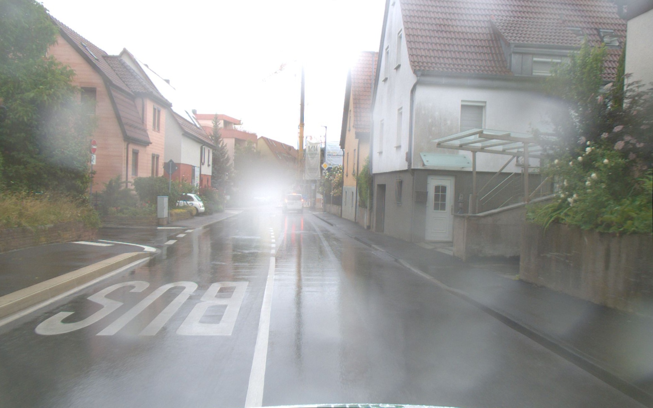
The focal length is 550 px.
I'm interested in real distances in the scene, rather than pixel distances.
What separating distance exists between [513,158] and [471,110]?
207 cm

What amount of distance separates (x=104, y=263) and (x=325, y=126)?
4580 centimetres

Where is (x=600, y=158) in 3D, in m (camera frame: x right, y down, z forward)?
(4.00, -0.59, 8.18)

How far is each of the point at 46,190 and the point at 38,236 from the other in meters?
2.94

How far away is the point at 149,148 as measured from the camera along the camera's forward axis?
107 feet

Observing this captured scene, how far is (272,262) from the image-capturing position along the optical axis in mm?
12908

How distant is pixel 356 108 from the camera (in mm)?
32826

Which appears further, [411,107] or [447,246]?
[411,107]

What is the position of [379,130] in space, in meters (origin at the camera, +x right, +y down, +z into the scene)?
(2.14, -2.99, 24.47)

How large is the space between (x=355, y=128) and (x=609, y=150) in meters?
23.9

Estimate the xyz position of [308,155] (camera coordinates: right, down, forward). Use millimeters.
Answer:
(-3033, -5605, 71454)

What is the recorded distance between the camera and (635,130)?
330 inches

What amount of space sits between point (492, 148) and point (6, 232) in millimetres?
13052

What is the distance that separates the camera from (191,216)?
35.2m

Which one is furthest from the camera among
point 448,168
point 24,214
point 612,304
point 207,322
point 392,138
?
point 392,138

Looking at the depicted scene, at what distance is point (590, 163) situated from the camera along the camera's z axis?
835 cm

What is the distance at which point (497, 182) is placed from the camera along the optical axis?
18.2m

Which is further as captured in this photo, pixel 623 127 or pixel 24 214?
pixel 24 214

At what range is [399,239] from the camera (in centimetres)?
1862

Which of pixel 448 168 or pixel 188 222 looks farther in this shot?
pixel 188 222

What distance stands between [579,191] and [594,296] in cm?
150

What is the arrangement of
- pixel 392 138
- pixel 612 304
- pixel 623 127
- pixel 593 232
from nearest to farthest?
pixel 612 304 < pixel 593 232 < pixel 623 127 < pixel 392 138

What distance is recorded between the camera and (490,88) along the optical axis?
59.2 ft
